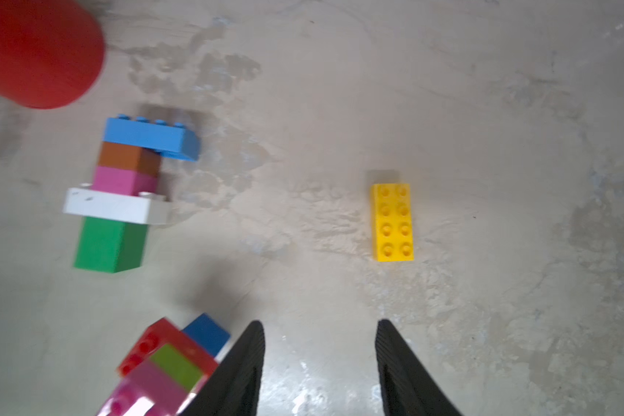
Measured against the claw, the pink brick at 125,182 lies left.
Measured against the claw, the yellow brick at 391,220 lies right.
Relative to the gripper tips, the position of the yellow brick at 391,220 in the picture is higher.
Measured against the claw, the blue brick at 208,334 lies left.
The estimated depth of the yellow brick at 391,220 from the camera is 22.2 cm.
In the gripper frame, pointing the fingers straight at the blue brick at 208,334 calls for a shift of 9.5 cm left and 10.1 cm down.
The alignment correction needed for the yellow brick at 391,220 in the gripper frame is 6.2 cm right and 2.8 cm down.
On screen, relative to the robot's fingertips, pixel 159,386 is lower.
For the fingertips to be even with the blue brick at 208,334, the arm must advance 7.4 cm.
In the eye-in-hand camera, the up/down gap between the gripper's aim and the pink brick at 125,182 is 0.8 cm up.
